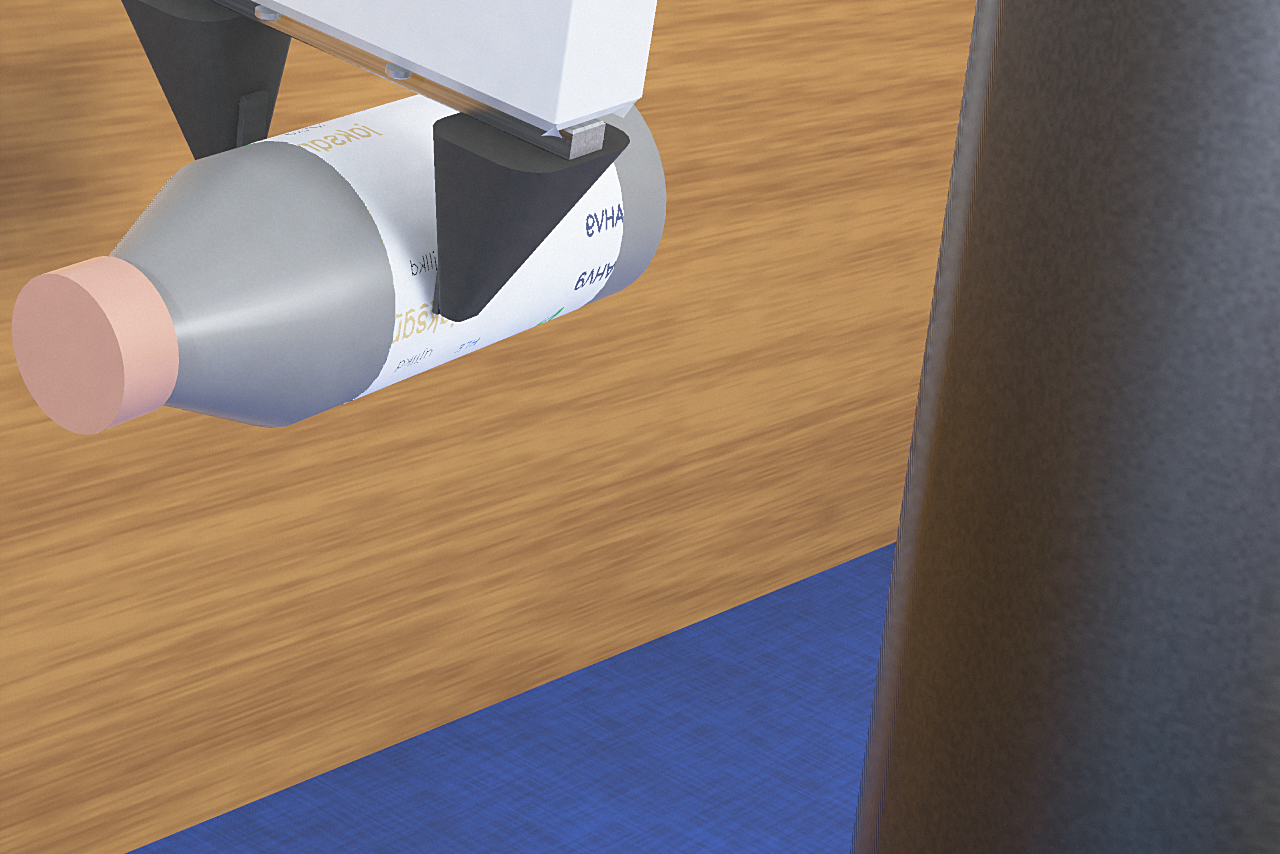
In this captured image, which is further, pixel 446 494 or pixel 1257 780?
pixel 446 494

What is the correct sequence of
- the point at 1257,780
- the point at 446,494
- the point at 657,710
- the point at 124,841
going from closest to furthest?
the point at 1257,780 < the point at 124,841 < the point at 446,494 < the point at 657,710

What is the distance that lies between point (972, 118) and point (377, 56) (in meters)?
0.30

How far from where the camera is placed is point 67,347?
19.09 inches

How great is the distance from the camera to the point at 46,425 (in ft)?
2.30

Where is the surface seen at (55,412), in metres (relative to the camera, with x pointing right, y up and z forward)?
(-0.106, 0.003, 0.492)

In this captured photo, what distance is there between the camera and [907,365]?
1.07m

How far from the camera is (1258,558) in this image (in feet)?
0.65

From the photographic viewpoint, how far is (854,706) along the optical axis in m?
0.96

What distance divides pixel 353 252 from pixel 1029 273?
1.000ft

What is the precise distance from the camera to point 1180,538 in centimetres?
20.2

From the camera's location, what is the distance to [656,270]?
903mm

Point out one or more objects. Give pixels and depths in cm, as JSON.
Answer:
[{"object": "bottle", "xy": [307, 278], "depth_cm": 49.8}]

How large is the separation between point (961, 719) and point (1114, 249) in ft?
0.14

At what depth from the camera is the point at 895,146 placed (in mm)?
1002

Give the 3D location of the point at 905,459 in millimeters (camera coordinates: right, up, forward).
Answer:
(108, -13, 1097)

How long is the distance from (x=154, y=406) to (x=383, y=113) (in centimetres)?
8.4

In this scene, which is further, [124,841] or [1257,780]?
[124,841]
